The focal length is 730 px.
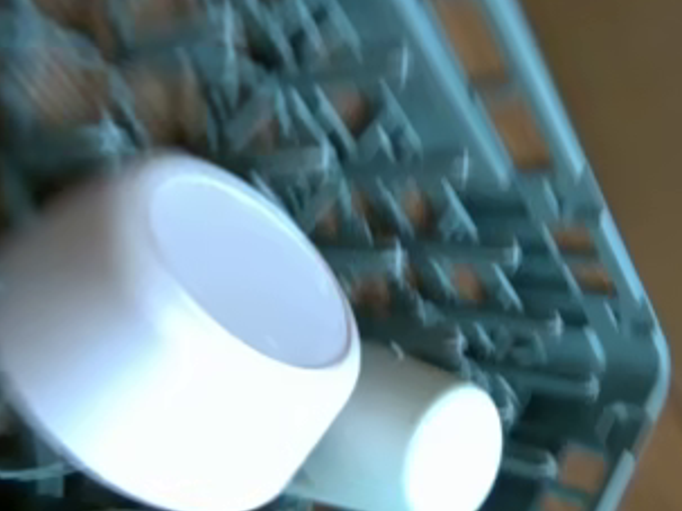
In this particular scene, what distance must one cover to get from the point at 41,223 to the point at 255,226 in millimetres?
63

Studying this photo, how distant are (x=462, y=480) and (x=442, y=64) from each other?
187 mm

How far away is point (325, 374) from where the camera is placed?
0.825 feet

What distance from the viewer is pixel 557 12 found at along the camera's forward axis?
0.451m

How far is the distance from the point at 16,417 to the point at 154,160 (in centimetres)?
11.4

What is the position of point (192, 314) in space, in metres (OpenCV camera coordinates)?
(-0.043, 0.018, 0.221)

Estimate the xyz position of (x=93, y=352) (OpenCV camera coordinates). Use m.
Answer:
(-0.068, 0.027, 0.209)

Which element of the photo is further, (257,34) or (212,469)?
(257,34)

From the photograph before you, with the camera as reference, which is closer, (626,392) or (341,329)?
(341,329)

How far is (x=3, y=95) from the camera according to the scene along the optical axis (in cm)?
26.9

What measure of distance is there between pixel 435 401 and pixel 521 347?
0.208 m

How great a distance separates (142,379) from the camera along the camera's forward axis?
21.6 centimetres

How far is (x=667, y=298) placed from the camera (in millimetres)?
567

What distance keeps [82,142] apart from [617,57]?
0.318m

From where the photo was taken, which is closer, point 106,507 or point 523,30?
point 106,507

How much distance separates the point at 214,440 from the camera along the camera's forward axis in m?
0.231

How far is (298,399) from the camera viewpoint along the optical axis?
0.814 feet

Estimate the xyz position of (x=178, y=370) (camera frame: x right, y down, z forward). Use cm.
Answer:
(-4.7, 3.4, 22.2)

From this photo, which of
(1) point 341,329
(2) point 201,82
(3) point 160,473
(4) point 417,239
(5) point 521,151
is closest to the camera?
(3) point 160,473

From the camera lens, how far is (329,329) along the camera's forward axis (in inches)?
10.08

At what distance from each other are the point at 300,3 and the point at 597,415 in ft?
0.937

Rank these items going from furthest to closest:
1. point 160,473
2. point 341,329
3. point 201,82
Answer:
1. point 201,82
2. point 341,329
3. point 160,473

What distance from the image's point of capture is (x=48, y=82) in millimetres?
277
